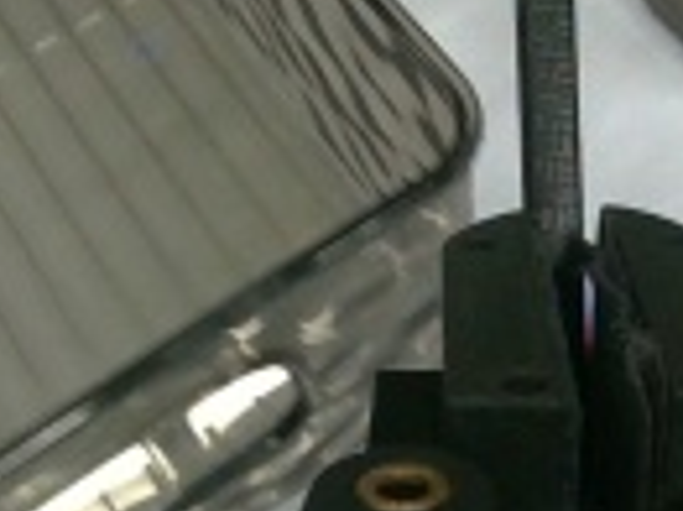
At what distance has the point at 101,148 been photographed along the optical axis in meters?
0.23

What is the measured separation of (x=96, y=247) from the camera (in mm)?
225

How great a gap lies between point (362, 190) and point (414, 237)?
0.255 feet

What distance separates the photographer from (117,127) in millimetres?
236

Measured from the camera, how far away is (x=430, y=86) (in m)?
0.15

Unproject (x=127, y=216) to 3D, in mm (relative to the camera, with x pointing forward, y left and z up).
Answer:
(227, 41, 8)

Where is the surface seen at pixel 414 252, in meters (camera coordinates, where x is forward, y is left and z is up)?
(0.148, -0.010, 0.000)

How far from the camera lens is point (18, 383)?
214mm

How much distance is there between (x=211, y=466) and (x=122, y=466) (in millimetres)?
21

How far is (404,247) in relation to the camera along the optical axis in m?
0.15

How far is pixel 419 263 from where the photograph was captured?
0.499 ft

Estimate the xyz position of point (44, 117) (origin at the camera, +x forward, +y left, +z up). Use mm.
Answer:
(239, 60, 28)

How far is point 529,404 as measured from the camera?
76mm

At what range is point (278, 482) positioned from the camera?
188mm
